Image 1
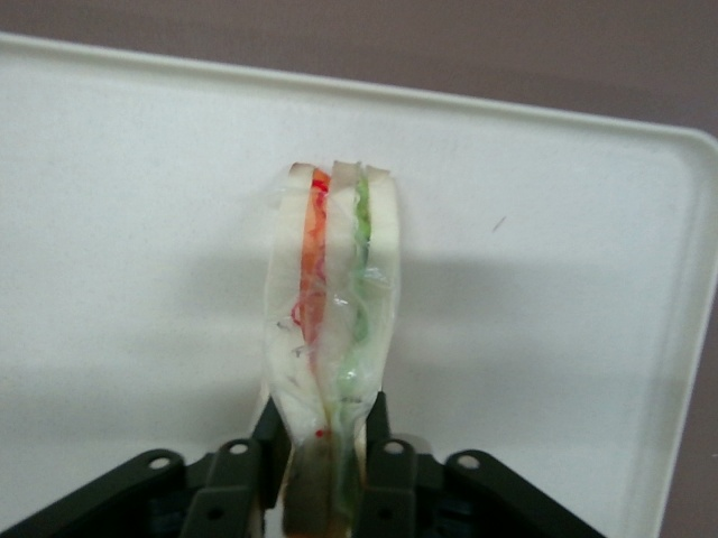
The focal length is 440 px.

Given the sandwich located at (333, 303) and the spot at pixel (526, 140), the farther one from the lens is the spot at pixel (526, 140).
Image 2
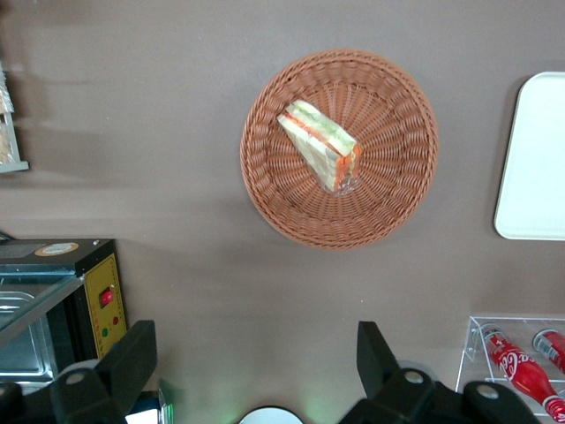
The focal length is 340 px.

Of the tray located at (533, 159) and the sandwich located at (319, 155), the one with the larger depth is the tray.
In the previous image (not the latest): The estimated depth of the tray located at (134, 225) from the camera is 20.0 centimetres.
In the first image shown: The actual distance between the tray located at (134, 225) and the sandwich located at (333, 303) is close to 11.8 centimetres.
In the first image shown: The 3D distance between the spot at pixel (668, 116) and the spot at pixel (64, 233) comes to 29.7 centimetres.
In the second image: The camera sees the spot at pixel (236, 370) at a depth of 67.5 centimetres.
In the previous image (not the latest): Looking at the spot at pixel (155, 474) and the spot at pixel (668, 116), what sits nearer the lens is the spot at pixel (155, 474).
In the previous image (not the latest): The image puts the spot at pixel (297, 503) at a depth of 13.0 centimetres.
